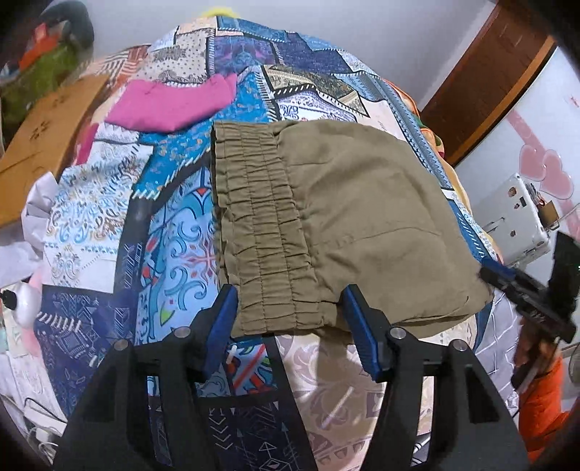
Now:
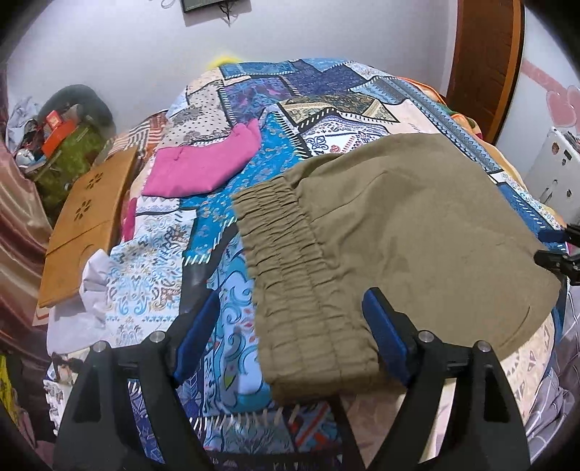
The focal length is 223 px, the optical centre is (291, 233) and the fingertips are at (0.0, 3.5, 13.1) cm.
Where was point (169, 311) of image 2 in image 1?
[109, 242]
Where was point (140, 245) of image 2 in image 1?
[93, 170]
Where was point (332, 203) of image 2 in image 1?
[308, 157]
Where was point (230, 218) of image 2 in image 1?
[188, 158]
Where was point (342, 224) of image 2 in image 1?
[314, 176]
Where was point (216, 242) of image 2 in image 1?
[168, 180]
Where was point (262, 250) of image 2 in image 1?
[235, 179]
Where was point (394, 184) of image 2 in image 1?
[361, 163]
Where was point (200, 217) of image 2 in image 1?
[156, 154]
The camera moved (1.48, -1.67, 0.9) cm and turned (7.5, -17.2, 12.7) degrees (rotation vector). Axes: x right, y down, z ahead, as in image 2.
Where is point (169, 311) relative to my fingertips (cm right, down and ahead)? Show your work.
Same point in image 1: (109, 242)
Lens distortion: too large to triangulate
Estimated depth ≈ 22.2 cm
Right of the camera ≈ -14.3 cm
Down from the camera ≈ 9.2 cm
Offset = (right, down, depth) − fingertips = (-14.3, 9.2, 22.2) − (0.0, 3.5, 13.1) = (-14.3, 5.7, 9.1) cm
Between the fingers? no
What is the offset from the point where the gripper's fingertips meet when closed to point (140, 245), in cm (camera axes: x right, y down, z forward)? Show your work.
Same point in image 1: (93, 170)
Lens distortion: too large to triangulate
Estimated depth ≈ 25.9 cm
Right of the camera ≈ -21.0 cm
Down from the camera ≈ 1.7 cm
Offset = (right, down, depth) − fingertips = (-21.0, 1.7, 25.9) − (0.0, 3.5, 13.1) = (-21.0, -1.8, 12.8) cm
Between the fingers? no
